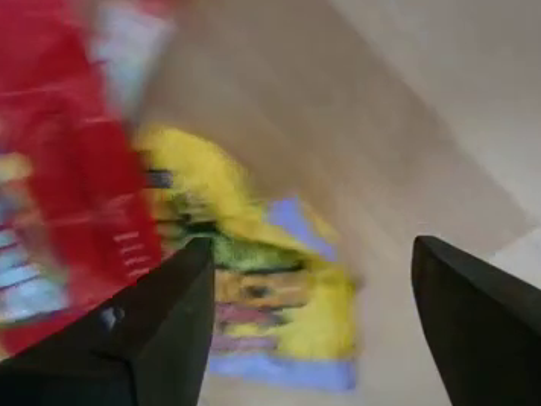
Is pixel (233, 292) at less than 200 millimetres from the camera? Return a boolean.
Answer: true
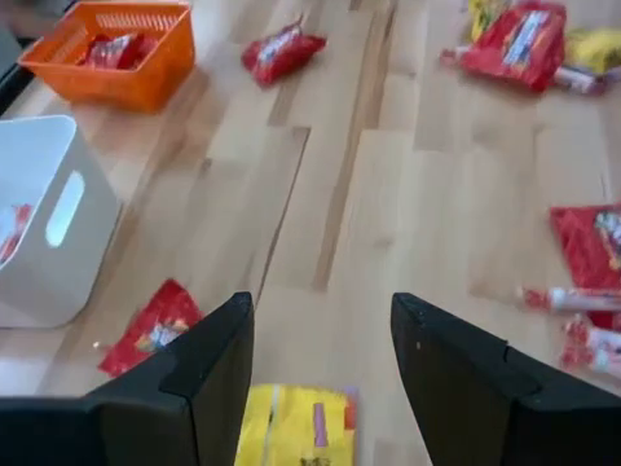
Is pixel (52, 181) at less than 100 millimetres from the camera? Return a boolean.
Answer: false
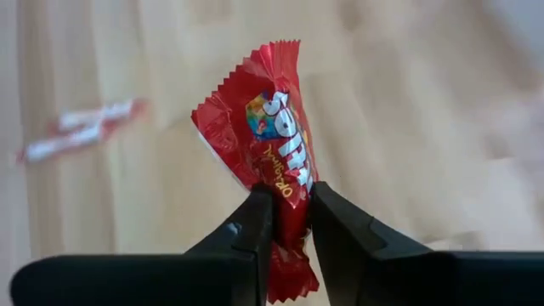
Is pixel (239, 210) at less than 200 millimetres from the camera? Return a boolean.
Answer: true
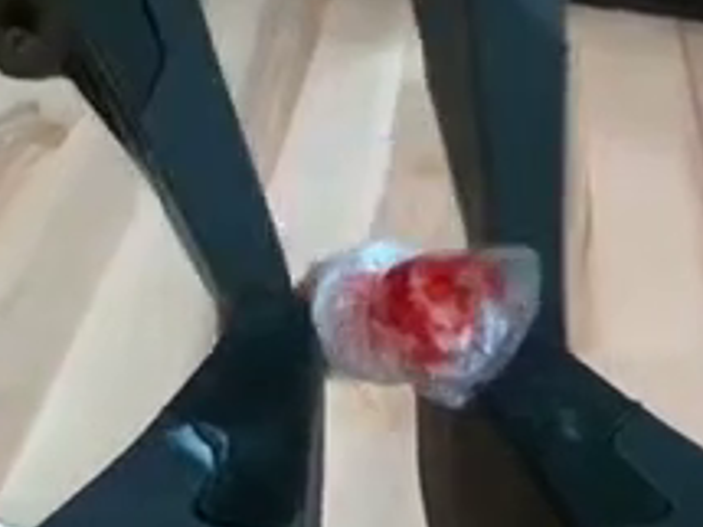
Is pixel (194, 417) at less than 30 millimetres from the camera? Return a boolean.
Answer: false
